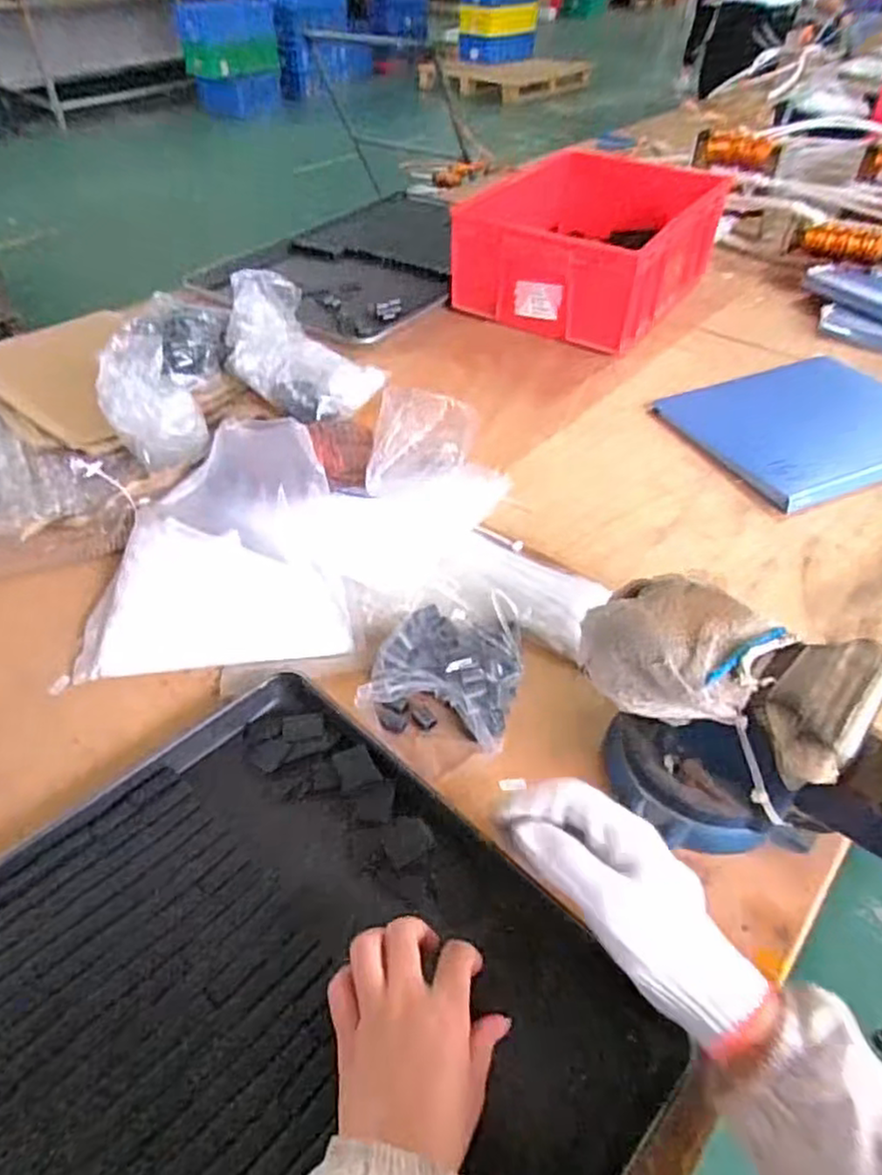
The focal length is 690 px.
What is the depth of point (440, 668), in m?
0.56
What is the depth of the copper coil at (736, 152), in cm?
133.9
